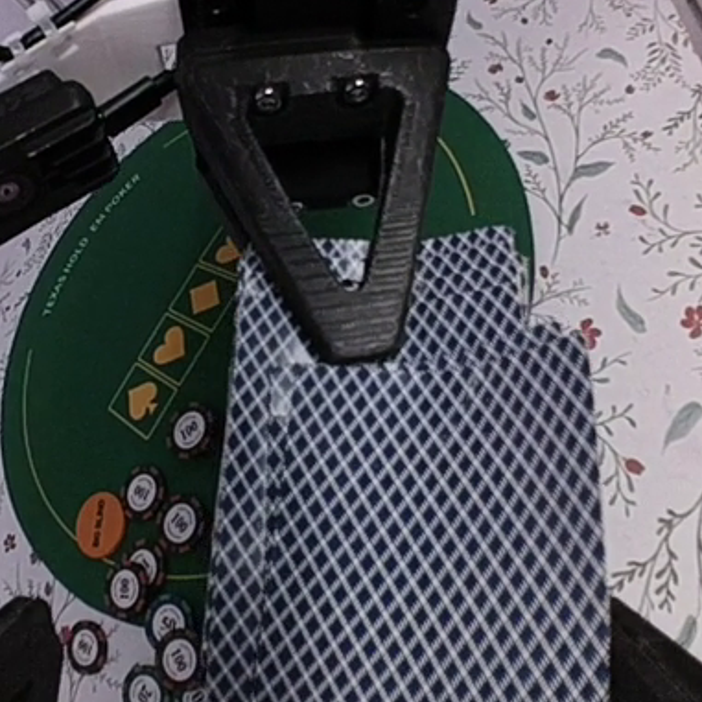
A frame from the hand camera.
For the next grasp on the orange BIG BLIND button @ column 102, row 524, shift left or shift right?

left

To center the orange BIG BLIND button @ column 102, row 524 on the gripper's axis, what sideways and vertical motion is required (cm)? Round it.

left: 15, down: 22

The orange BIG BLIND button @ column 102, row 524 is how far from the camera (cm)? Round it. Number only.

41

